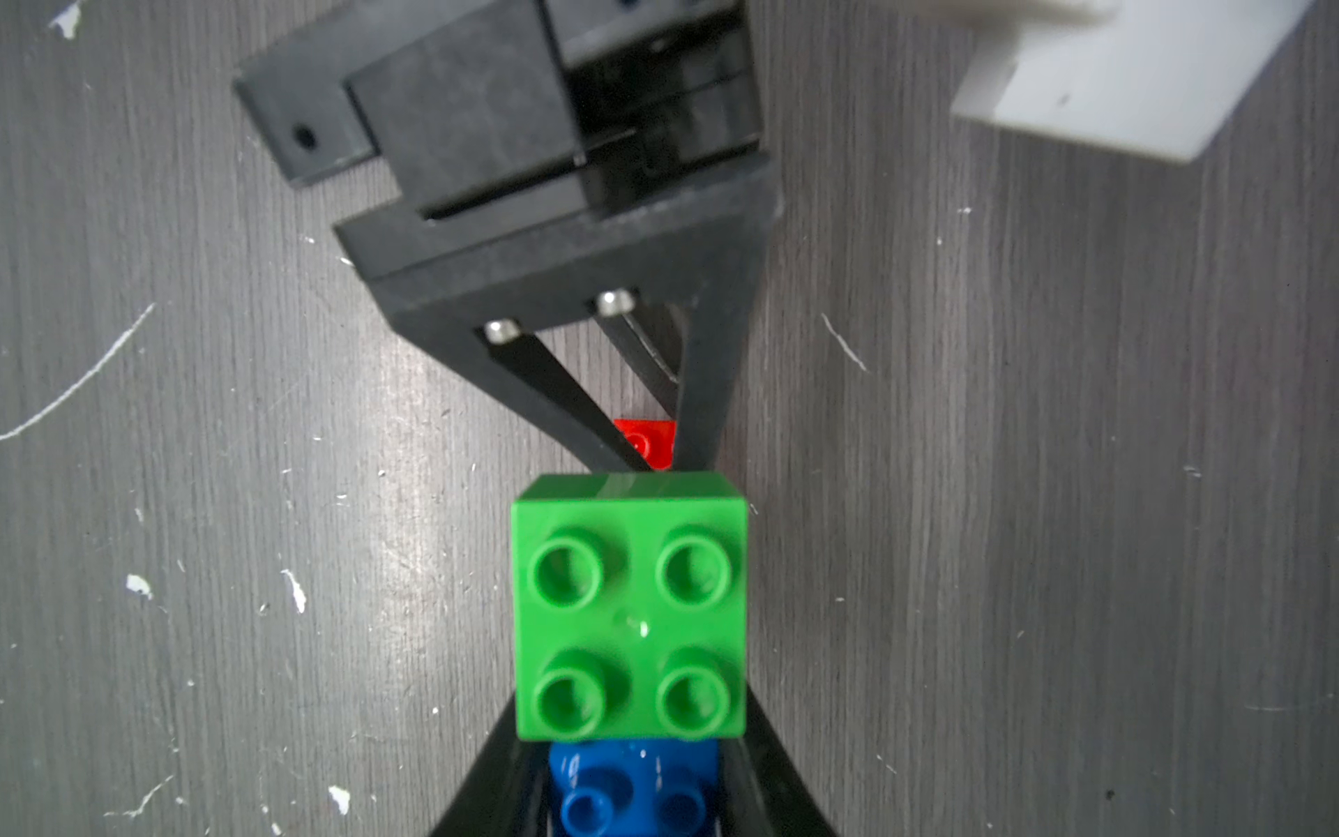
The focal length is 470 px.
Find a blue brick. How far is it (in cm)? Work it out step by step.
Pixel: (630, 786)
Edge pixels: (553, 787), (717, 787)
Apparent size = 717 - 553 = 164 px
Actual size ≈ 2.8 cm
Depth = focal length · actual size / apparent size = 470 · 2.8 / 164 = 8.0 cm
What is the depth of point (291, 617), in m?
0.174
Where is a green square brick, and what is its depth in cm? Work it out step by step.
Pixel: (630, 547)
Edge pixels: (514, 607), (745, 605)
Apparent size = √((745 - 514)² + (607 - 605)²) = 231 px
Actual size ≈ 3.3 cm
Depth = focal length · actual size / apparent size = 470 · 3.3 / 231 = 6.7 cm
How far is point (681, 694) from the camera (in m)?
0.067
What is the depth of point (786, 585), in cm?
16.5
